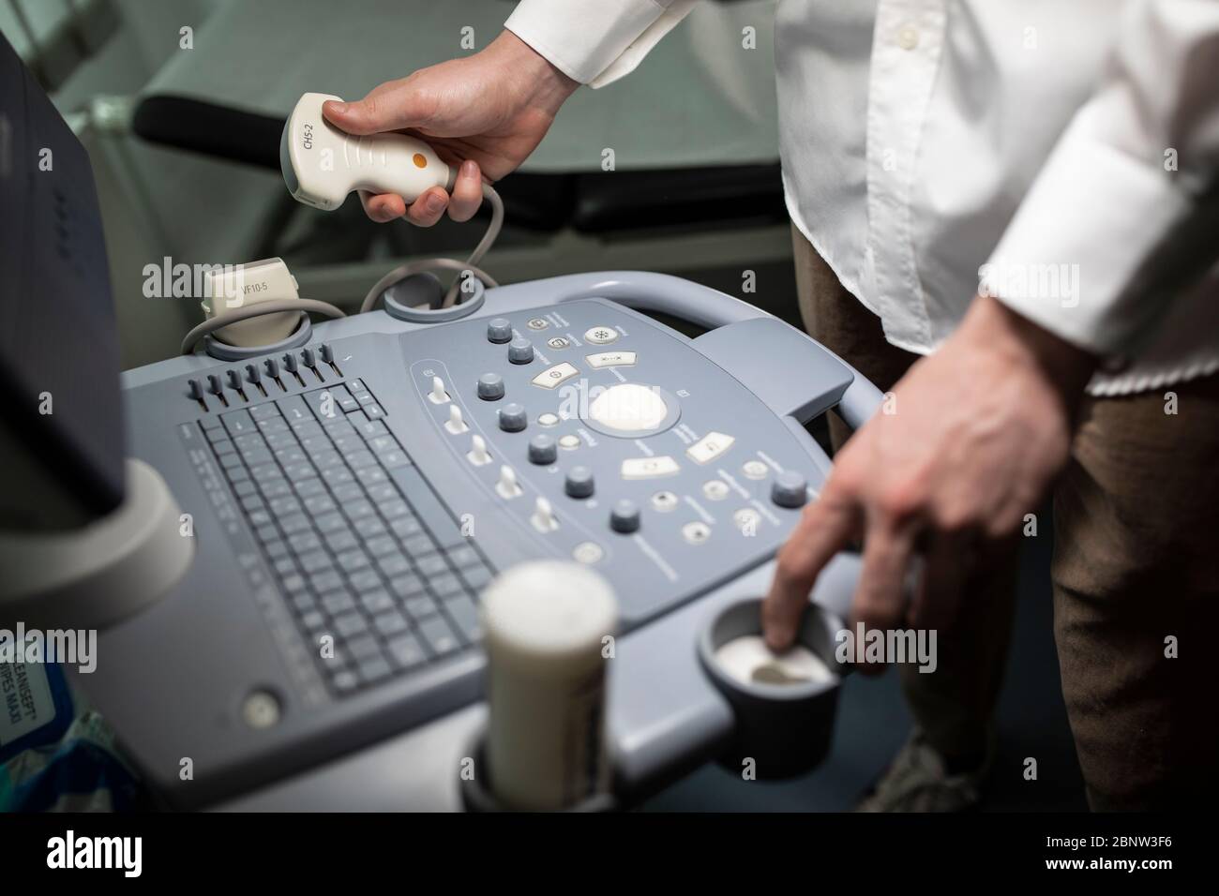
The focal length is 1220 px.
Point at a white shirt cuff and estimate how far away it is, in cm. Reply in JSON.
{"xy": [1088, 246], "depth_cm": 67.7}
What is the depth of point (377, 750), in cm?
66.7
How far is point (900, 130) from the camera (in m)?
0.874
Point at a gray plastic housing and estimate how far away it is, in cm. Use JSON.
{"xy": [438, 705], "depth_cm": 68.1}
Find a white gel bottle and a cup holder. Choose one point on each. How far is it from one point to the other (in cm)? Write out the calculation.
White gel bottle: at (547, 683), depth ~ 56.0 cm
Cup holder: at (775, 689), depth ~ 65.7 cm
Difference in the image plane ~ 11.9 cm
Depth difference = 65.7 - 56.0 = 9.7 cm
Distance = sqrt(difference in the image plane**2 + depth difference**2) = sqrt(11.9**2 + 9.7**2) = 15.4 cm
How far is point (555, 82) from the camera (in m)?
1.092
